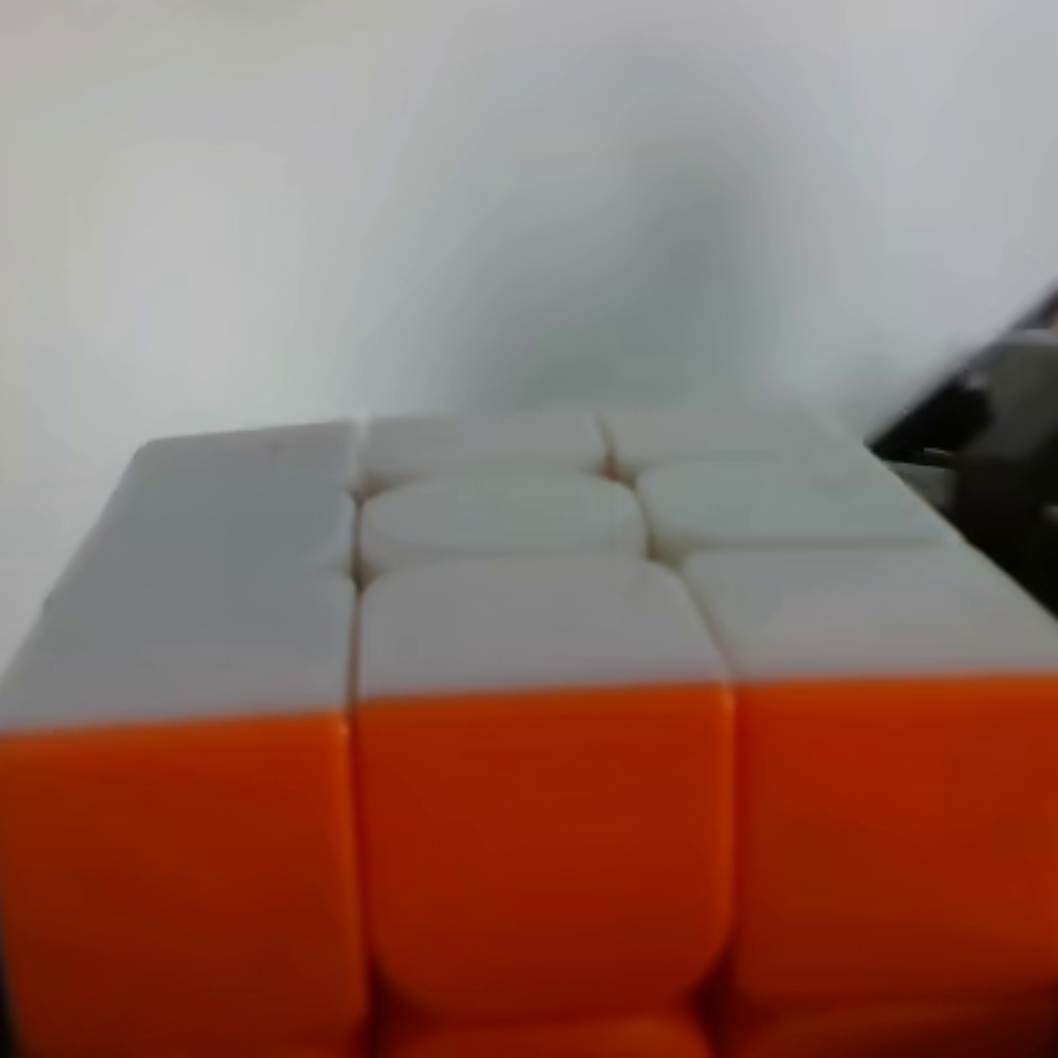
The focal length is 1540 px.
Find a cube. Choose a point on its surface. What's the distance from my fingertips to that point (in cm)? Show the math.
Where the fingertips would meet: pixel (512, 812), depth ~ 12.0 cm
Cube: pixel (545, 704), depth ~ 7.1 cm
Forward = object depth - fingertip depth = 7.1 - 12.0 = -4.9 cm
Right of the fingertips ~ 0.0 cm
Down from the fingertips ~ -1.6 cm
Straight-line distance = sqrt(forward**2 + right**2 + down**2) = sqrt((-4.9)**2 + 0.0**2 + (-1.6)**2) = 5.2 cm
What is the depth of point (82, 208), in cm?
34.5
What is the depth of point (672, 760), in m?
0.072
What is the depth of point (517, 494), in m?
0.098
